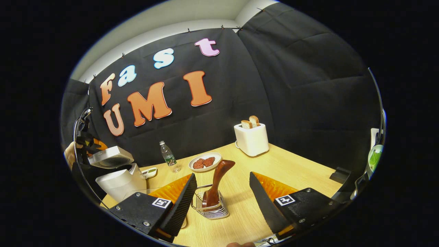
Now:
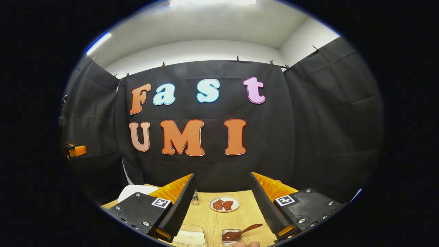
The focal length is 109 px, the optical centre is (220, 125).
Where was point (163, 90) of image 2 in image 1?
[125, 72]
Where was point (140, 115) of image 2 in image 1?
[110, 102]
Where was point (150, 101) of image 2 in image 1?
[116, 86]
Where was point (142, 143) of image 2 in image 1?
[117, 127]
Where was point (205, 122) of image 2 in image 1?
[165, 82]
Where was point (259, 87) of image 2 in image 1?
[211, 44]
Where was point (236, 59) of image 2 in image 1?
[187, 30]
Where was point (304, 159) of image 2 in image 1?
[278, 97]
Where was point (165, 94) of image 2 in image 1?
[128, 74]
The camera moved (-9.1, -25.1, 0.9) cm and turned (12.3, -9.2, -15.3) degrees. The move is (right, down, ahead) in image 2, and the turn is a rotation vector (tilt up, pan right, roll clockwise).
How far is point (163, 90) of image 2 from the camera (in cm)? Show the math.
Match in image 1: (125, 72)
Lens distortion: too large to triangulate
Depth by eye ~ 81.8 cm
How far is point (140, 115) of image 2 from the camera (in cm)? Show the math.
Match in image 1: (110, 102)
Lens distortion: too large to triangulate
Depth by eye ~ 79.1 cm
